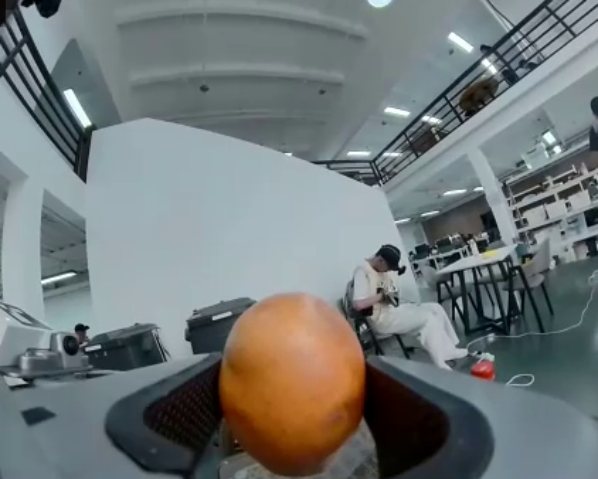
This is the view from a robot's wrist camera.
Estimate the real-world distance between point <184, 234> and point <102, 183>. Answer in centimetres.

~112.8 centimetres

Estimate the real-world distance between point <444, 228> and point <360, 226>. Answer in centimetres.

~659.0 centimetres

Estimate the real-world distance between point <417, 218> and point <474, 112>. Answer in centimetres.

~500.0 centimetres

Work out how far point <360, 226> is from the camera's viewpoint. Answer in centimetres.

~268.2 centimetres

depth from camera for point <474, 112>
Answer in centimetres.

~304.4 centimetres

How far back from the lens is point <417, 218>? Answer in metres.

~7.610 metres

